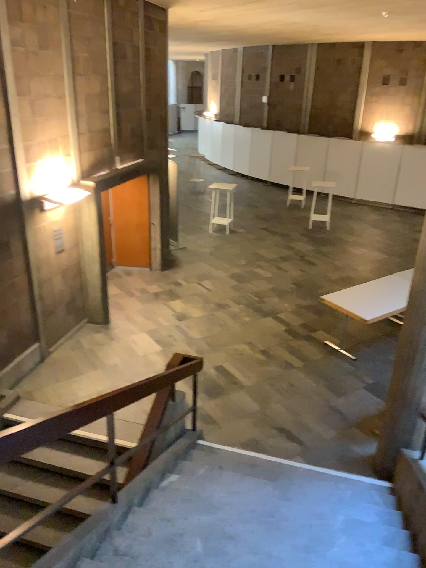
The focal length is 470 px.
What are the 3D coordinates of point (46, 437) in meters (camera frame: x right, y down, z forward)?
(-0.75, 0.73, 2.13)

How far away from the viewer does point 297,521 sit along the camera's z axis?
3.35m

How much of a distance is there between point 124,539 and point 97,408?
819 mm

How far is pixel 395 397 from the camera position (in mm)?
4336

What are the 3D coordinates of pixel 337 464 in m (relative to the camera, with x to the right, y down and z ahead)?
(1.29, 1.91, 4.83)

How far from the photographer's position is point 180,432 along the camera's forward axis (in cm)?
463

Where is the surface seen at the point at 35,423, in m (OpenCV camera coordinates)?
(-0.78, 0.65, 2.08)

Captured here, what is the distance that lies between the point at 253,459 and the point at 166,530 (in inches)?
68.0

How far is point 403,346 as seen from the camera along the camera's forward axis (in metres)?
4.23

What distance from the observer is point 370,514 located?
361 cm

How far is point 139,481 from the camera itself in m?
3.50

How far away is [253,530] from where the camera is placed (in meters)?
3.08

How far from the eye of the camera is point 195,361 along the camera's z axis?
4.18 meters

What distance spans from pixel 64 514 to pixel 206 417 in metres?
2.33

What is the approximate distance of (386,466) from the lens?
448 centimetres
